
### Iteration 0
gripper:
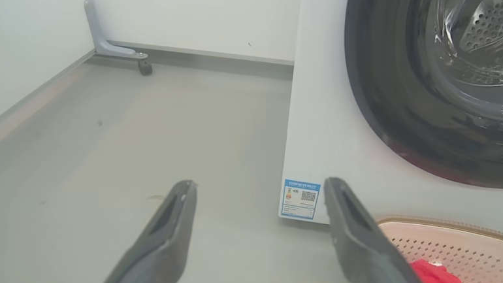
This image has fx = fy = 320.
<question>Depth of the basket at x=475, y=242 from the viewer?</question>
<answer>The basket at x=475, y=242 sits about 51.7 cm away.</answer>
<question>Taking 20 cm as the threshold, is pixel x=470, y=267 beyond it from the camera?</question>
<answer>yep</answer>
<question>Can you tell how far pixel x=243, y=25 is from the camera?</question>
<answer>The depth is 117.0 cm.</answer>
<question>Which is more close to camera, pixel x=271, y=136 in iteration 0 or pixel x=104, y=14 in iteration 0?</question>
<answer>pixel x=271, y=136 in iteration 0</answer>

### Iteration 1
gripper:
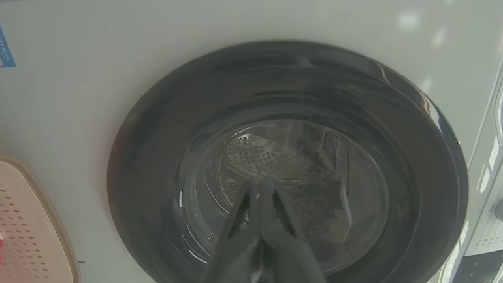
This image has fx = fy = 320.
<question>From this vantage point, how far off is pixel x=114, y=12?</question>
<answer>About 37.4 cm.</answer>
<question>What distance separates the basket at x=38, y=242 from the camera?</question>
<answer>The basket at x=38, y=242 sits about 49.3 cm away.</answer>
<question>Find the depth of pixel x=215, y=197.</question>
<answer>50.8 cm.</answer>
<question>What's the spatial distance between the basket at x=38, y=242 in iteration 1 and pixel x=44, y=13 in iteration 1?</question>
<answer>Looks like 33.6 cm.</answer>
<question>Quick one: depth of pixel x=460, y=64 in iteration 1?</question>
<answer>That's 34.2 cm.</answer>
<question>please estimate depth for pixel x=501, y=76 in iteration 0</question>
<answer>Estimated at 43.1 cm.</answer>
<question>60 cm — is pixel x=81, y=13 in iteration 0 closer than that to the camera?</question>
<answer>nope</answer>
